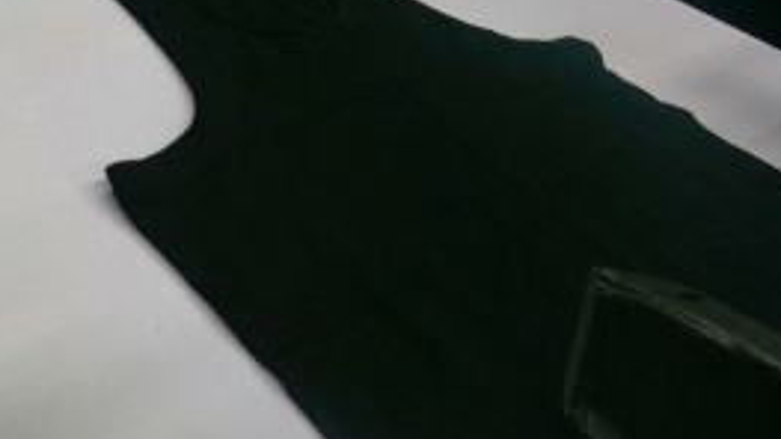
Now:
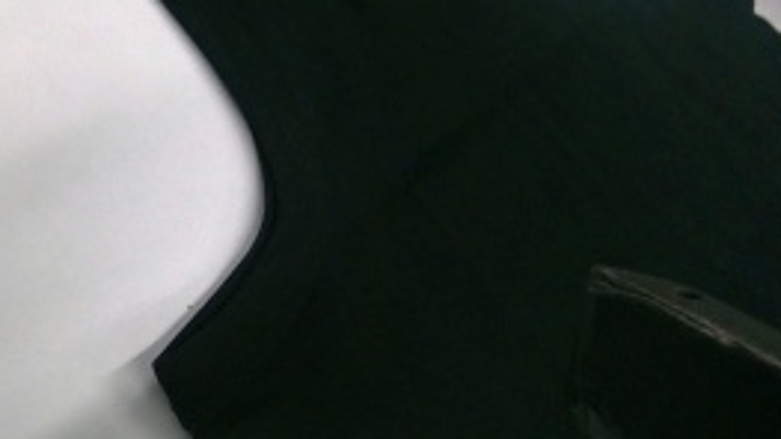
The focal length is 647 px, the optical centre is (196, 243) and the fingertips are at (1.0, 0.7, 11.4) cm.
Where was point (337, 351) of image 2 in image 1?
[227, 187]
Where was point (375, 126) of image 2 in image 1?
[277, 93]
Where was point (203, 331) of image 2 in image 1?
[141, 163]
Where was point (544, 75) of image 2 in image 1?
[413, 84]
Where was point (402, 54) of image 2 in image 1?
[305, 64]
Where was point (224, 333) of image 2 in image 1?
[154, 166]
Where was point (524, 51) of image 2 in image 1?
[399, 71]
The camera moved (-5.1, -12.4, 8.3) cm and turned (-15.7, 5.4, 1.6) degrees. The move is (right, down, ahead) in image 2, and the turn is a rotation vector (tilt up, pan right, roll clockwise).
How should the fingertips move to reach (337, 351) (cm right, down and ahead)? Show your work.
In image 1: (227, 187)
Lens distortion: small
Without the rotation = (227, 187) rotated by (15.7, -5.4, -1.6) degrees = (161, -1)
Disparity in y = -1 - 351 = -352 px
Pixels from centre = -1 - 243 = -244 px
Depth = (focal length · move down - pixels from centre · move ahead) / disparity = (647 · (-12.4) - (-244) · 8.3) / (-352) = (-8022.8 - (-2025.2)) / (-352) = -5997.6 / (-352) = 17.0 cm
Right of the camera = (x - centre x) · depth / focal length = (337 - 196) · 17.0 / 647 = 3.7 cm
Down from the camera = (y - centre y) · depth / focal length = (351 - 243) · 17.0 / 647 = 2.8 cm
From the fingertips = (right, down, depth) - fingertips = (3.7, 2.8, 17.0) - (1.0, 0.7, 11.4) = (2.7, 2.1, 5.6) cm
Between the fingers? no
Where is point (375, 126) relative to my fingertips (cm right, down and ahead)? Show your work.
In image 1: (277, 93)
Lens distortion: small
Without the rotation = (277, 93) rotated by (15.7, -5.4, -1.6) degrees = (213, -112)
Disparity in y = -112 - 126 = -238 px
Pixels from centre = -112 - 243 = -355 px
Depth = (focal length · move down - pixels from centre · move ahead) / disparity = (647 · (-12.4) - (-355) · 8.3) / (-238) = (-8022.8 - (-2946.5)) / (-238) = -5076.3 / (-238) = 21.3 cm
Right of the camera = (x - centre x) · depth / focal length = (375 - 196) · 21.3 / 647 = 5.9 cm
Down from the camera = (y - centre y) · depth / focal length = (126 - 243) · 21.3 / 647 = -3.9 cm
From the fingertips = (right, down, depth) - fingertips = (5.9, -3.9, 21.3) - (1.0, 0.7, 11.4) = (4.9, -4.6, 9.9) cm
Between the fingers? no
